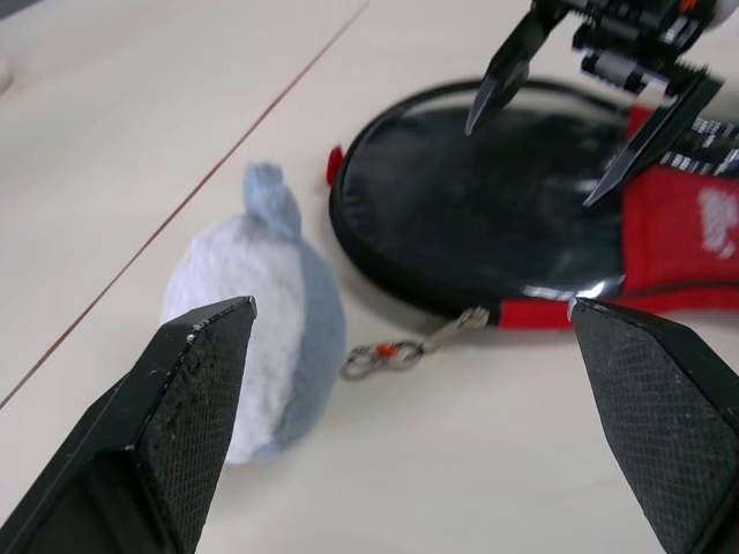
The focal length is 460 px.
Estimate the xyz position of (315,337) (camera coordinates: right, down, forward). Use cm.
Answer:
(-1.9, 2.1, 16.2)

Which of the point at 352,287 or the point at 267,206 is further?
the point at 352,287

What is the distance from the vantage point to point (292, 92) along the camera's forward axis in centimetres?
35.6

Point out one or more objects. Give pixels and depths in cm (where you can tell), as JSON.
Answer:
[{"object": "grey-blue plush toy", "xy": [283, 346], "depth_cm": 15.3}, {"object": "small metal chain", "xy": [404, 347]}]

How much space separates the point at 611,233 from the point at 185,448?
0.730 ft

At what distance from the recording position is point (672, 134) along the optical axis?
0.217 m

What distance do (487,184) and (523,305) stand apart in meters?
0.081

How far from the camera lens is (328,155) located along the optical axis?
0.974 feet

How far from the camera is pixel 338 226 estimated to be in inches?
9.80

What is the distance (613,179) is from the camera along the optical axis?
0.229m

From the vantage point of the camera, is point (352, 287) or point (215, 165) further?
point (215, 165)

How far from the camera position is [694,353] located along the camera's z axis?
69mm

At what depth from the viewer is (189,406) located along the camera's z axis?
2.70 inches

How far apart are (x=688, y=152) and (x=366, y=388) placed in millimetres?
202

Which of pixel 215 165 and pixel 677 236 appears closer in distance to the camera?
pixel 677 236

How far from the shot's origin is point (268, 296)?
15.6 cm

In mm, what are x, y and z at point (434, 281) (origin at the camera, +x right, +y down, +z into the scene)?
(31, 1, 217)

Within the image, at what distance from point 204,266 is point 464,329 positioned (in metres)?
0.117
